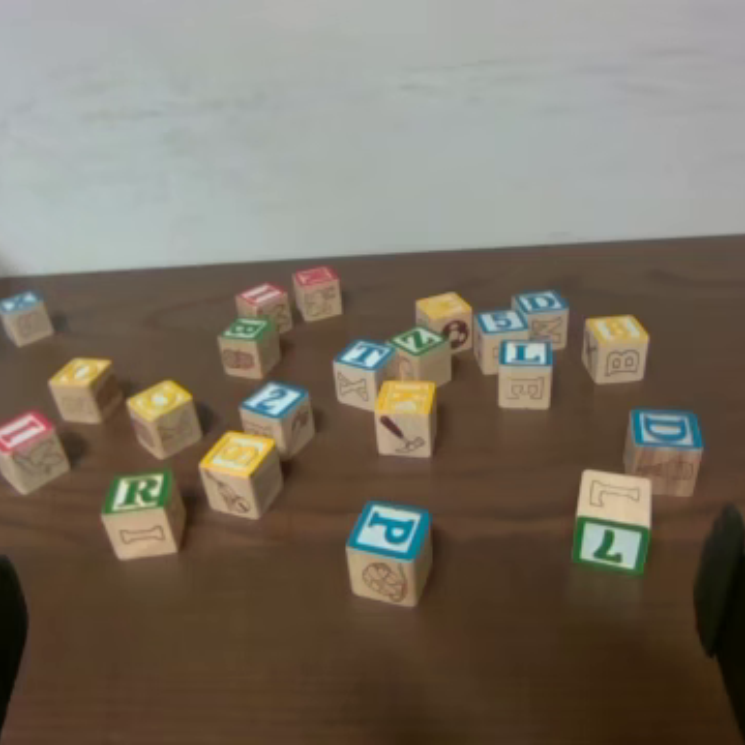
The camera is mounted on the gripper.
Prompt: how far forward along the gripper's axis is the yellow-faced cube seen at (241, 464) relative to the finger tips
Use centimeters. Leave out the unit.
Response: 21.1

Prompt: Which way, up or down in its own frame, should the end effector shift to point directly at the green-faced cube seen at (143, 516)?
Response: down

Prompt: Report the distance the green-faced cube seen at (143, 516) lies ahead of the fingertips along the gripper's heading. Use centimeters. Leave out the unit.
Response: 18.6

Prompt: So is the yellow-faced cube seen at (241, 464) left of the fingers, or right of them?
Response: left

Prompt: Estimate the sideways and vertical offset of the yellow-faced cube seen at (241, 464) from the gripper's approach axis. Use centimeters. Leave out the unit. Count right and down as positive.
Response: (-5.8, 10.9)

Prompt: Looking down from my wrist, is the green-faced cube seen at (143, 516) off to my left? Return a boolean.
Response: true

